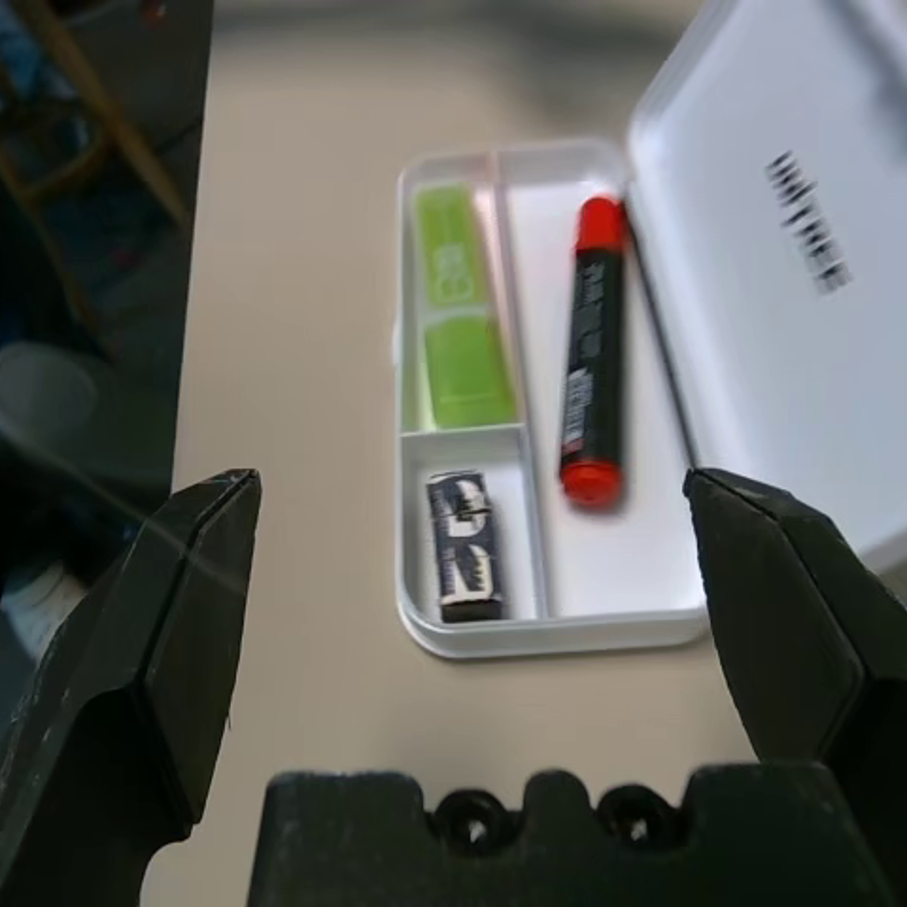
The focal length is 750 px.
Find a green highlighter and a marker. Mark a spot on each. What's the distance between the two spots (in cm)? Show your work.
Green highlighter: pixel (465, 358), depth: about 23.7 cm
Marker: pixel (590, 443), depth: about 21.1 cm
Offset across the image: about 4.3 cm
Depth offset = 23.7 - 21.1 = 2.6 cm
Distance = sqrt(offset across the image^2 + depth offset^2) = sqrt(4.3^2 + 2.6^2) = 5.0 cm
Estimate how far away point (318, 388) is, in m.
0.26
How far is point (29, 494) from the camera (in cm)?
43.8
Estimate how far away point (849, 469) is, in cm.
16.7
